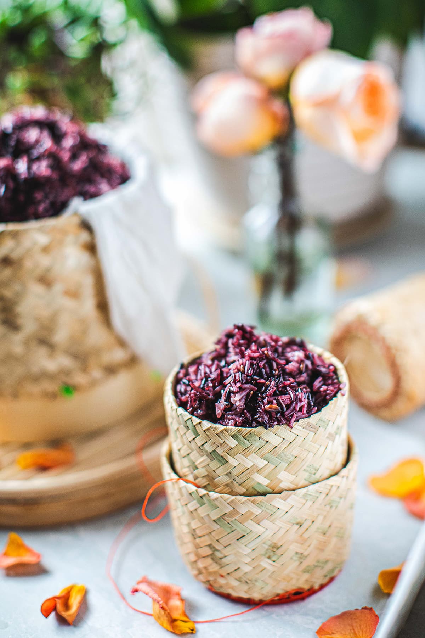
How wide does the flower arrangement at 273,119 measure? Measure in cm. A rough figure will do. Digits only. 12
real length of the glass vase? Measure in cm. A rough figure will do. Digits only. 14
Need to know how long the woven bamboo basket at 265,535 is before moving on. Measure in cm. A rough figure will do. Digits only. 9
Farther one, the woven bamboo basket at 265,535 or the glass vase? glass vase
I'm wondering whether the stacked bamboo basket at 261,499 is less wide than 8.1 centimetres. No.
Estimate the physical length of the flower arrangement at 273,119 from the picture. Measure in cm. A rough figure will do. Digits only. 21
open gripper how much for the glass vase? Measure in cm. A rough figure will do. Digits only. 6
